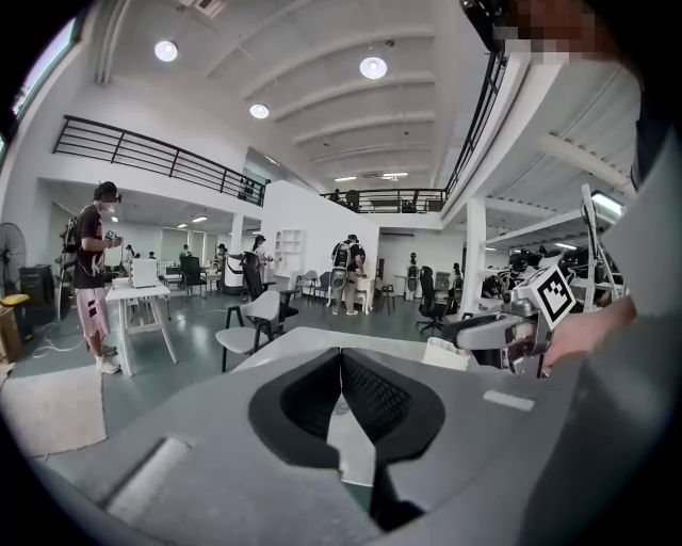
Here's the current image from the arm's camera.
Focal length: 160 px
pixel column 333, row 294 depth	370.9 cm
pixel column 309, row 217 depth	455.0 cm
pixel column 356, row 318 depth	330.9 cm
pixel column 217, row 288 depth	459.5 cm
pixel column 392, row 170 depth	749.1 cm
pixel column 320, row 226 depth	445.6 cm
